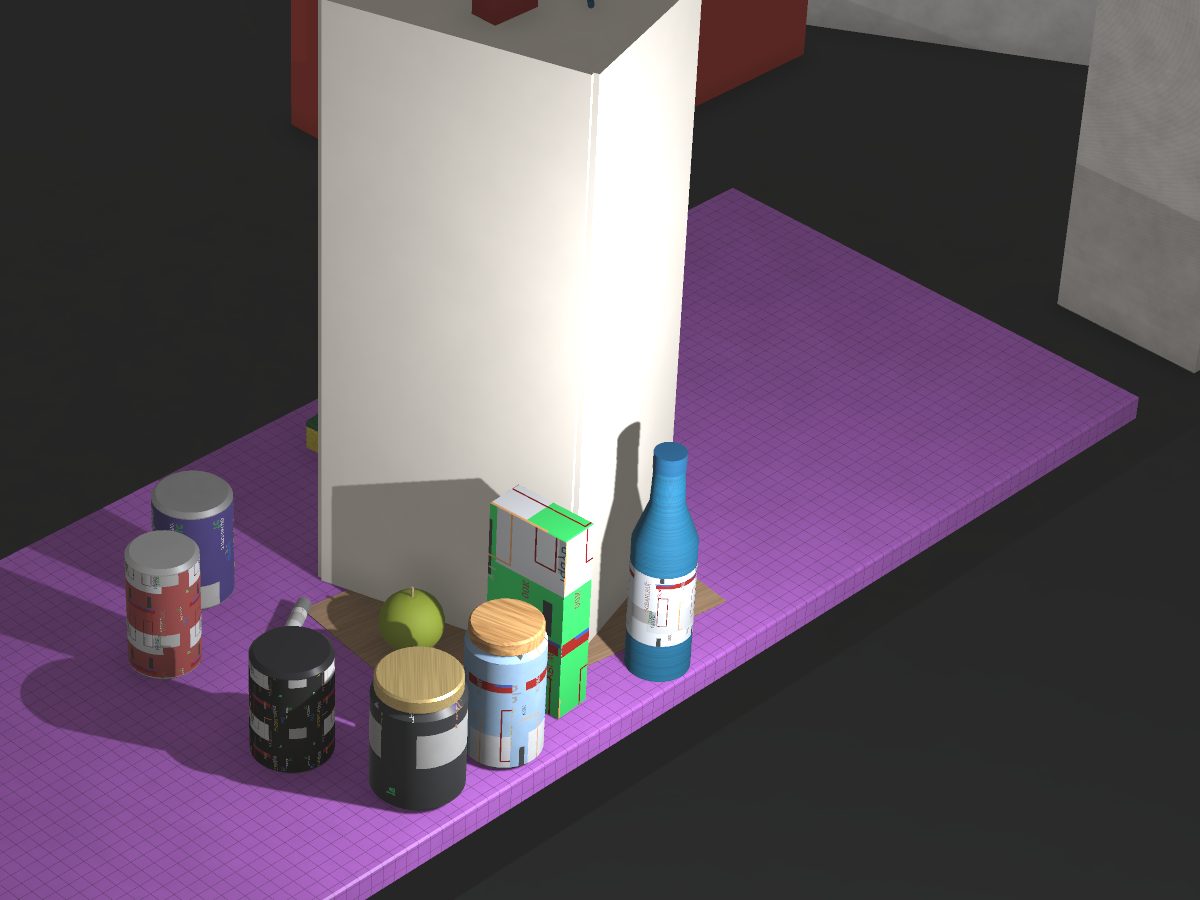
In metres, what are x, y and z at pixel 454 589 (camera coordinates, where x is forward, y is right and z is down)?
(3.391, -0.132, 0.126)

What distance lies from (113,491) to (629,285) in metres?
1.636

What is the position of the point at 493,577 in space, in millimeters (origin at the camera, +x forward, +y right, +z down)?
(3282, -93, 112)

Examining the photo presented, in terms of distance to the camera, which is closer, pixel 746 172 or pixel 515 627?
pixel 515 627

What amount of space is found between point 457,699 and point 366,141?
479 mm

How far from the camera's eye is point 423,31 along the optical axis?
3.088 meters

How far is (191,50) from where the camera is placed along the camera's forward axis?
223.58 inches

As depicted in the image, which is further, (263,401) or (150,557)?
(263,401)

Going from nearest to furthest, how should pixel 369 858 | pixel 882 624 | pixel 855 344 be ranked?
pixel 369 858 → pixel 855 344 → pixel 882 624

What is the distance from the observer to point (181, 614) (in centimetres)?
329.5

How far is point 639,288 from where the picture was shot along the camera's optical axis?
3.257 metres

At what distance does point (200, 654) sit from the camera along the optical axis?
334.6 centimetres

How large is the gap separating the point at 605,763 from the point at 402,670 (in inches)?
46.73

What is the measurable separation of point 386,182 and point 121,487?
1626 millimetres

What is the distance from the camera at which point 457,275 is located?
3.203 meters

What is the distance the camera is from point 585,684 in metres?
3.322

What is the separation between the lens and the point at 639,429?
11.023 ft
